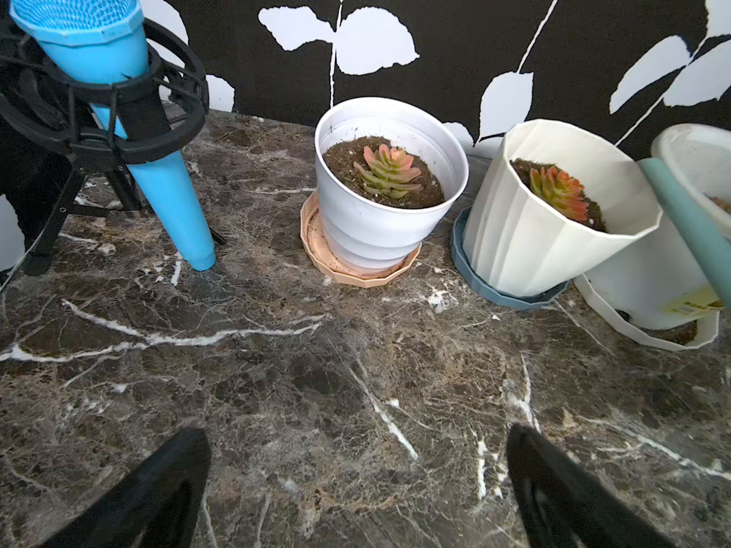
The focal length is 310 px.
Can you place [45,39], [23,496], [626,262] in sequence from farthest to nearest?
1. [626,262]
2. [23,496]
3. [45,39]

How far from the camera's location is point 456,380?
0.28 metres

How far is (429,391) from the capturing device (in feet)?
0.90

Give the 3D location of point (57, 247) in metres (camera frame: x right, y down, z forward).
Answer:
(-0.294, -0.024, 0.282)

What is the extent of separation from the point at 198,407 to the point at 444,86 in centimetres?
45.3

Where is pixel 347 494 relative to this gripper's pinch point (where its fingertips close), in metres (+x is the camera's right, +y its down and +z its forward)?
(-0.010, 0.102, 0.130)

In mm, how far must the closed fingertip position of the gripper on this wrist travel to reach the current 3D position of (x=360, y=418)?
169

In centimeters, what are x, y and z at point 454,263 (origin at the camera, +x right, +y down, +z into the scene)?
(9.9, -1.2, 35.1)

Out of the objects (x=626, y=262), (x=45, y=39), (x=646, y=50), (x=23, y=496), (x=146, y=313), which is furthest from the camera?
(x=646, y=50)

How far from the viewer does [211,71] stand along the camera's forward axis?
410 millimetres

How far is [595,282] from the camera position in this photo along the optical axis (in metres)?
0.35

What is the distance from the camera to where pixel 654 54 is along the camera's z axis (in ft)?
1.26

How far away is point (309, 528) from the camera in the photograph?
0.700 ft

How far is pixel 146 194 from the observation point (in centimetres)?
21.8

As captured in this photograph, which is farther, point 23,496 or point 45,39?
point 23,496

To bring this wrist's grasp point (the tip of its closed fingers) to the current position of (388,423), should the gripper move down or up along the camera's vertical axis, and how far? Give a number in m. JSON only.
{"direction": "down", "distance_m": 0.066}

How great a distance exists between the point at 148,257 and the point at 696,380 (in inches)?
22.05

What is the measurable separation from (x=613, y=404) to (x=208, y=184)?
47.0 cm

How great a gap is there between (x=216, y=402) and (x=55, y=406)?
11.3 centimetres

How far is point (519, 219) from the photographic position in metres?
0.26

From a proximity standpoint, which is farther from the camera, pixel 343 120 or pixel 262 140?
pixel 262 140

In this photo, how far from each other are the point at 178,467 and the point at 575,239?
0.28 metres

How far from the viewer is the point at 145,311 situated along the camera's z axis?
0.876ft

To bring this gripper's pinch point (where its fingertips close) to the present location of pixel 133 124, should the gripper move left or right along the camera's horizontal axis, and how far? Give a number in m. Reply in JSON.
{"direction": "left", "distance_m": 0.121}

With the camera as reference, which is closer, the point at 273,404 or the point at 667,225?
the point at 273,404

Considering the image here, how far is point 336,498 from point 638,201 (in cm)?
33.3

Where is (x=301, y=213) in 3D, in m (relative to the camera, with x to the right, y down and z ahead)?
(-0.071, -0.062, 0.330)
